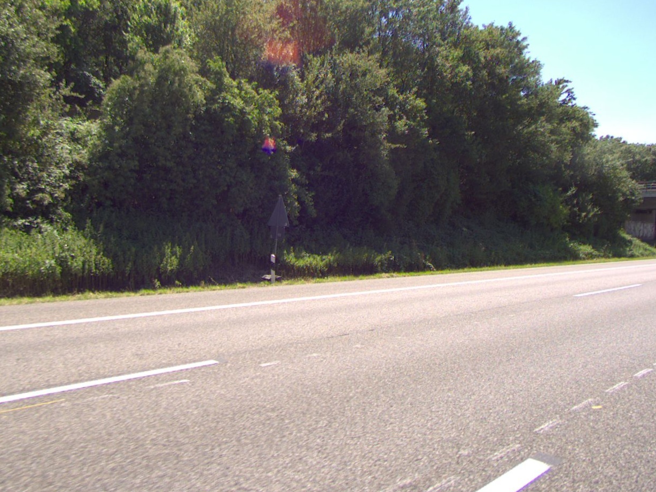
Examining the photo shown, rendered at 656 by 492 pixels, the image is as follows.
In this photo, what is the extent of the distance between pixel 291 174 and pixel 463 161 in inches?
813

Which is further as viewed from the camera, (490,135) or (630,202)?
(630,202)

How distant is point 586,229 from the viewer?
4978cm

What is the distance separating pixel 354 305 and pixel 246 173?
9.62 meters

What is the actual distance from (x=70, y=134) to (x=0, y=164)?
6.27 metres

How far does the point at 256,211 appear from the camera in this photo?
20.6 m

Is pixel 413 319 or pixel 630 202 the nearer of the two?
pixel 413 319

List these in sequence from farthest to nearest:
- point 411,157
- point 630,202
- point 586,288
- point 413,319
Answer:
point 630,202 → point 411,157 → point 586,288 → point 413,319

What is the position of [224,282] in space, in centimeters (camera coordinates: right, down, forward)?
(-344, 118, 1732)

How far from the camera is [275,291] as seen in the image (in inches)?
549

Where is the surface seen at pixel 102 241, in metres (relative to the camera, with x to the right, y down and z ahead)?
(-6.52, -0.11, 14.64)

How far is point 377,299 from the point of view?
41.2 feet

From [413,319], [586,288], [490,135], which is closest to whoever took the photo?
[413,319]

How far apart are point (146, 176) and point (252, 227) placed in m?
5.23

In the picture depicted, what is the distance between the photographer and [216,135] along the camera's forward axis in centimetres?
1906

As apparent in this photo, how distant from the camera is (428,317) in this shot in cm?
1017

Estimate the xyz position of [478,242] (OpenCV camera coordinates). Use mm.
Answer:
(8714, -192, 32836)

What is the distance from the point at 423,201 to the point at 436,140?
4.01 meters

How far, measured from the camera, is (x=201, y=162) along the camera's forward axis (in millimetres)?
18511

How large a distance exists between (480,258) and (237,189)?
1645 cm

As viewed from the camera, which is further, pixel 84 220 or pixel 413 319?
pixel 84 220

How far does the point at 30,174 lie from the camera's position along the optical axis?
15362 millimetres

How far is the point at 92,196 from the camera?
654 inches
